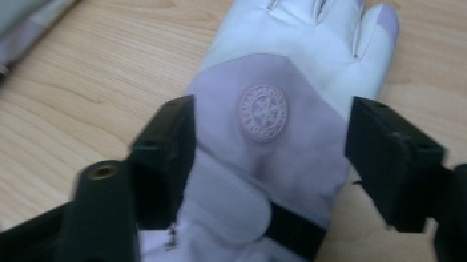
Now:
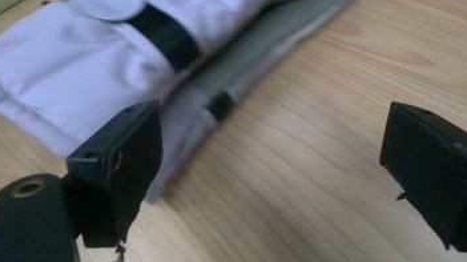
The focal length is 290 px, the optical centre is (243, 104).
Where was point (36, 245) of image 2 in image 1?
on the gripper
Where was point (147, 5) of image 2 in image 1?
out of view
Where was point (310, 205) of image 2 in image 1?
[70, 134]
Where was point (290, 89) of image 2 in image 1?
[59, 50]
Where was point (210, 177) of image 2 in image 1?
out of view
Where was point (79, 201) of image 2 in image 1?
on the gripper
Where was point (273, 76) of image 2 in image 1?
[45, 42]
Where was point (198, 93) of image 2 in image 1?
out of view
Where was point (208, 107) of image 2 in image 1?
out of view
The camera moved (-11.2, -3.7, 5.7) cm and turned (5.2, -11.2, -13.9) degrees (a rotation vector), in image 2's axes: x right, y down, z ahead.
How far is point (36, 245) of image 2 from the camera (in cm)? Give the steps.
In image 1: it moves with the camera, so can't triangulate
Depth by eye ≈ 4.7 cm
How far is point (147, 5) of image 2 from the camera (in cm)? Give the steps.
In image 1: out of view, so can't triangulate
Depth by eye ≈ 13.2 cm
